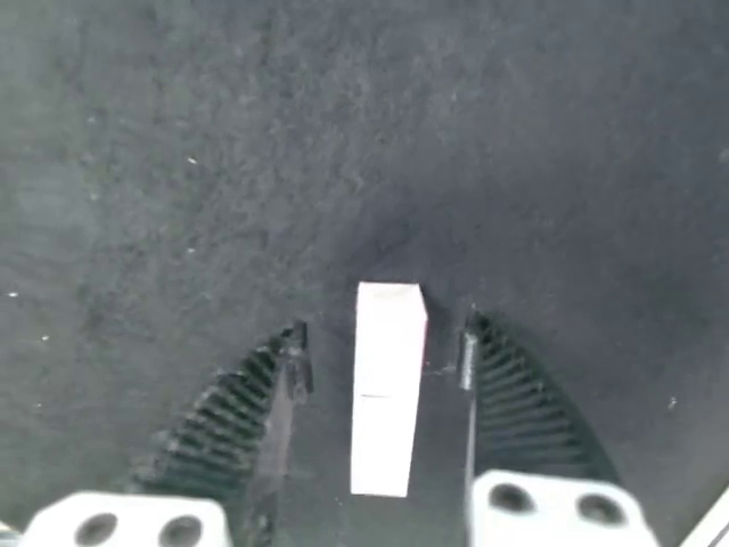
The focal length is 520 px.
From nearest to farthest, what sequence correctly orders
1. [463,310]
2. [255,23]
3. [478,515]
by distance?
[478,515], [255,23], [463,310]

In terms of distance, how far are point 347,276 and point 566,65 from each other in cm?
6.8

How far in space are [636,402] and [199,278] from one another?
12.5 centimetres

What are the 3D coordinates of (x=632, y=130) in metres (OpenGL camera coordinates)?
(0.060, 0.030, -0.113)

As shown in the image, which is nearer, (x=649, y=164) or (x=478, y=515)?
(x=478, y=515)

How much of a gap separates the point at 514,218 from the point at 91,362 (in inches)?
4.68

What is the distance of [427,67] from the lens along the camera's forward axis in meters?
0.108

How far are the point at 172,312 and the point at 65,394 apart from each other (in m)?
0.045

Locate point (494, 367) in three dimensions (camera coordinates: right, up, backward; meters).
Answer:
(0.029, -0.021, -0.109)

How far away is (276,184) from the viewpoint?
0.392 ft

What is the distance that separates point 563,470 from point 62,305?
0.124 m

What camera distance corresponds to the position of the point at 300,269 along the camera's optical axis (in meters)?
0.130

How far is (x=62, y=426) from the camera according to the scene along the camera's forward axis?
154mm

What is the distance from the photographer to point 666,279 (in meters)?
0.129

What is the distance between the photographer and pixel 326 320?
13.6cm

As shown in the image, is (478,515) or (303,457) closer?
(478,515)

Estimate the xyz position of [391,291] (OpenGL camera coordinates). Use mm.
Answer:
(8, -5, -128)

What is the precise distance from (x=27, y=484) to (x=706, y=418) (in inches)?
8.22

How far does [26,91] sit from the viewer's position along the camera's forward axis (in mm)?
111

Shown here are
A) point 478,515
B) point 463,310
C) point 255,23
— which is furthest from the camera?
point 463,310

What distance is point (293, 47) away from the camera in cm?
10.7

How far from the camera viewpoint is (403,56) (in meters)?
0.107

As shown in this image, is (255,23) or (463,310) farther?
(463,310)
